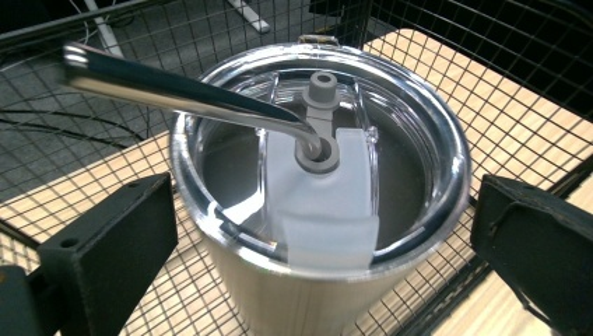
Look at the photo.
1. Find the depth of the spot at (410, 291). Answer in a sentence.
The range from the camera to the spot at (410, 291) is 24.1 cm.
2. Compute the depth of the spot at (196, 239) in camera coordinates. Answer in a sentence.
The distance from the camera to the spot at (196, 239) is 27.1 cm.
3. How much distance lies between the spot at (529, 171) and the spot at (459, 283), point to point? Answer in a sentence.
The real-world distance between the spot at (529, 171) and the spot at (459, 283) is approximately 16.7 cm.
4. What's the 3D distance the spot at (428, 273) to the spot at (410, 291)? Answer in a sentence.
Taking depth into account, the spot at (428, 273) and the spot at (410, 291) are 2.4 cm apart.
